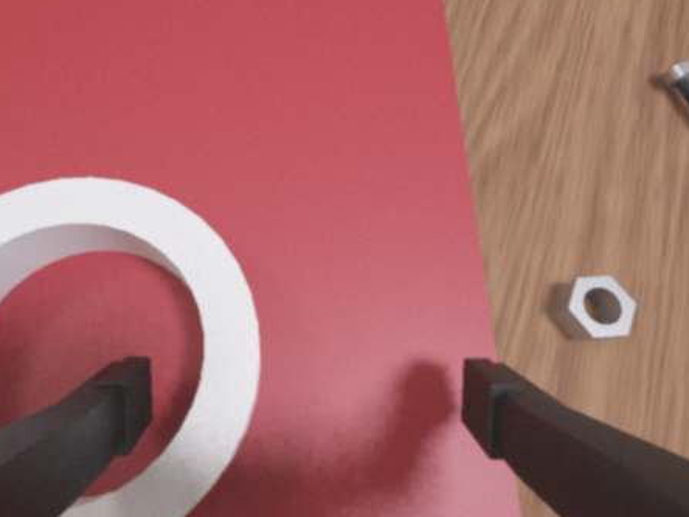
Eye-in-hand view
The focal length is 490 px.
Q1. What distance separates the nut seen at [605, 301] from the camera? Answer in meters. No need to be exact. Answer in JSON.
A1. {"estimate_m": 0.17}

Q2. Is the gap between the camera and pixel [207, 466] smaller than 0.05 m? Answer in JSON.
A2. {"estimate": false}

Q3. Which one is less deep in the scene, pixel [623, 53] or pixel [190, 241]? Answer in JSON.
A3. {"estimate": "pixel [190, 241]"}

Q4. Which of these two is further from the camera: pixel [565, 163], pixel [151, 267]? Answer in JSON.
A4. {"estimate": "pixel [565, 163]"}

